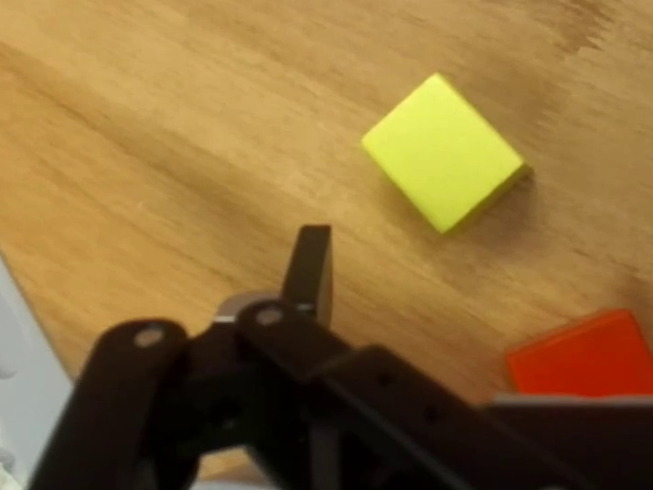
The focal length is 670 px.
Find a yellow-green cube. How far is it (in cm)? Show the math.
Pixel: (444, 153)
Endpoints: (398, 104), (487, 203)
Apparent span = sqrt((487 - 398)^2 + (203 - 104)^2) = 133 px
Real span: about 3.5 cm
Distance from the camera = focal length * real span / apparent span = 670 * 3.5 / 133 = 17.6 cm
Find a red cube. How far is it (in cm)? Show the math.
Pixel: (587, 355)
Endpoints: (505, 357), (651, 351)
Apparent span = sqrt((651 - 505)^2 + (357 - 351)^2) = 146 px
Real span: about 3.6 cm
Distance from the camera = focal length * real span / apparent span = 670 * 3.6 / 146 = 16.5 cm
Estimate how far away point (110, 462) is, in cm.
8.2
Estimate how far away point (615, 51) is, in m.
0.20
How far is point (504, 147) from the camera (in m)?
0.17
